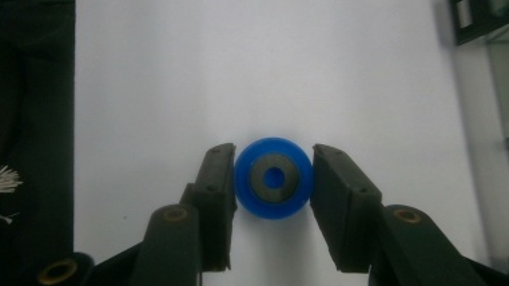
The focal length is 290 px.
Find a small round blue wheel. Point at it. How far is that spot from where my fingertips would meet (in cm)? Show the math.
Where the fingertips would meet: at (269, 163), depth: about 11.2 cm
Small round blue wheel: at (273, 177), depth: about 9.3 cm
Ahead = object depth - fingertip depth = 9.3 - 11.2 = -1.9 cm
Right of the fingertips: about 0.0 cm
Down from the fingertips: about 0.3 cm
Distance = sqrt(ahead^2 + right^2 + down^2) = sqrt((-1.9)^2 + 0.0^2 + 0.3^2) = 1.9 cm
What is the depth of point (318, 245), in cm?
12.1
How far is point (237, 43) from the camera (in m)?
0.134
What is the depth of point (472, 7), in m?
0.121
